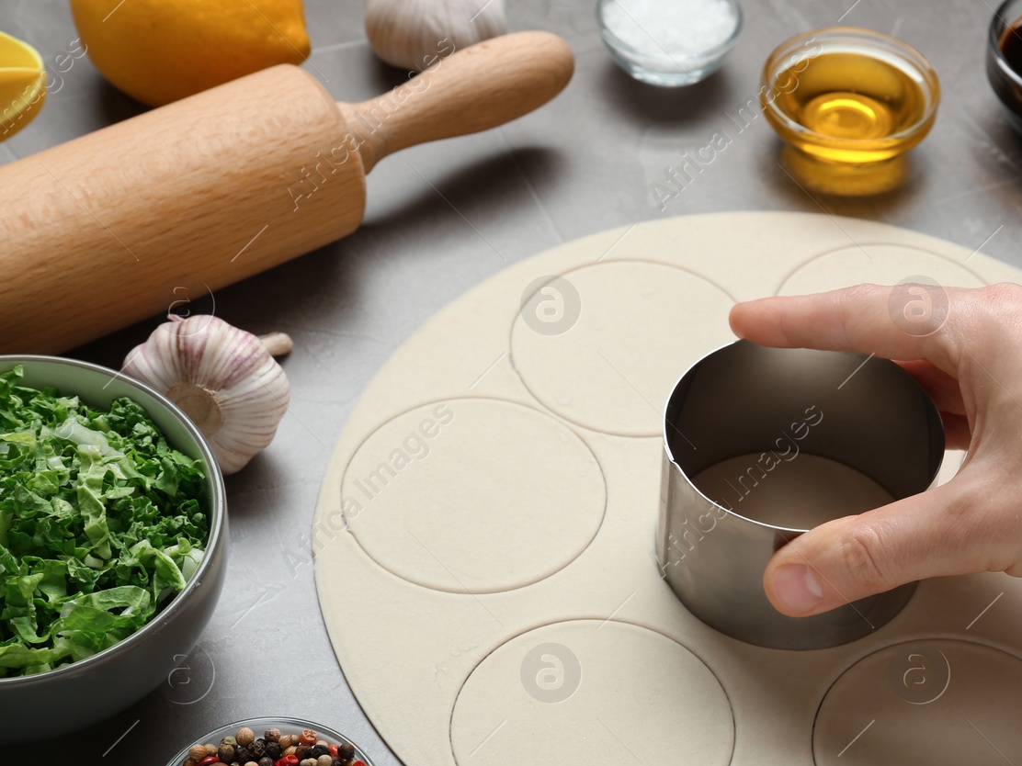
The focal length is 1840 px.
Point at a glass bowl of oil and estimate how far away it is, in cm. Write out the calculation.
Position in the image: (849, 107)
Edges: (762, 71), (923, 139)
Apparent size = √((923 - 762)² + (139 - 71)²) = 175 px
Physical size ≈ 6.3 cm
Depth = focal length × physical size / apparent size = 1840 × 6.3 / 175 = 66.2 cm
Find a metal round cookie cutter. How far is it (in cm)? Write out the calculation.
Position in the image: (777, 435)
Edges: (703, 620), (850, 353)
Apparent size = √((850 - 703)² + (620 - 353)²) = 305 px
Physical size ≈ 9.3 cm
Depth = focal length × physical size / apparent size = 1840 × 9.3 / 305 = 56.1 cm
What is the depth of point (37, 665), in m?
0.474
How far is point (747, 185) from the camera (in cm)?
66.5
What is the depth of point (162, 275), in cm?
57.8
